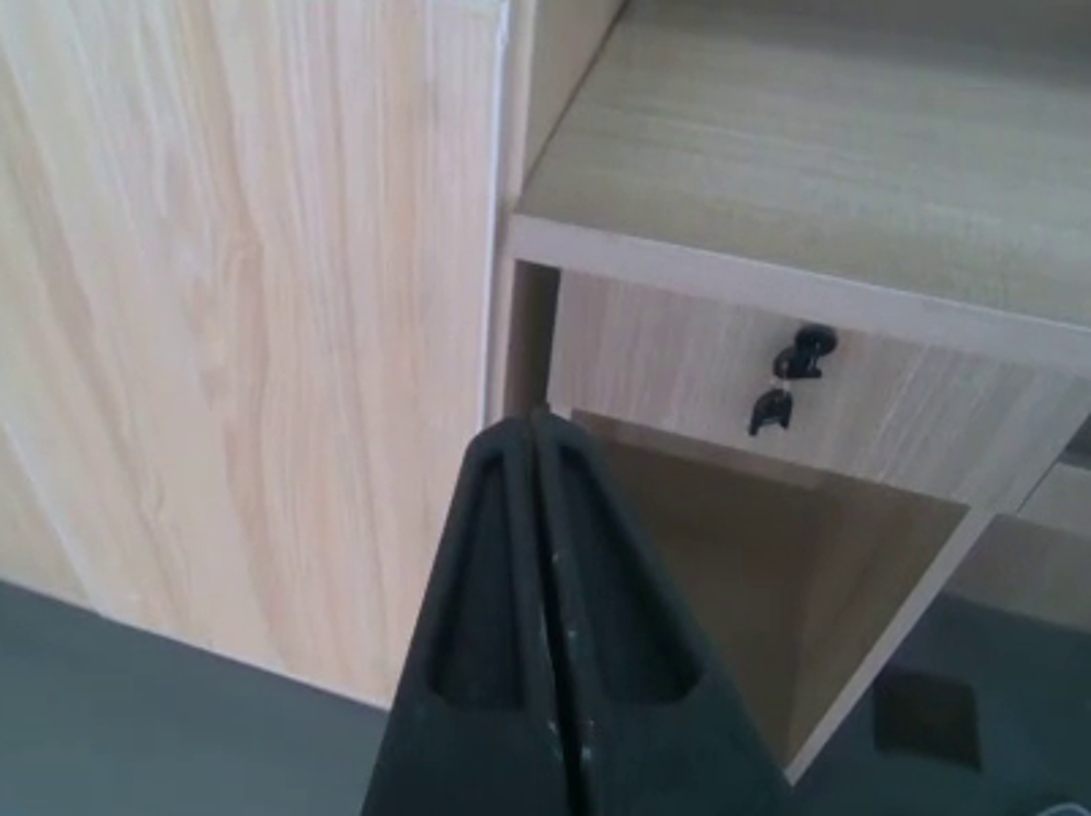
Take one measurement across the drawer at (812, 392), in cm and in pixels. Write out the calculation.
Actual size ≈ 30.0 cm
Edge pixels: (556, 332), (1059, 450)
Apparent size = √((1059 - 556)² + (450 - 332)²) = 517 px
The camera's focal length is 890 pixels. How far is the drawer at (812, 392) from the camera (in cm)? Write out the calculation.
Distance = focal length · actual size / apparent size = 890 · 30.0 / 517 = 51.6 cm
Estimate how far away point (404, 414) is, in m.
0.64
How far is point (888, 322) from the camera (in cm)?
46.9
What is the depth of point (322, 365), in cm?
62.4
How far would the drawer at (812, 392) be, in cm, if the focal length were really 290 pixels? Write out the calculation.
Distance = focal length · actual size / apparent size = 290 · 30.0 / 517 = 16.8 cm
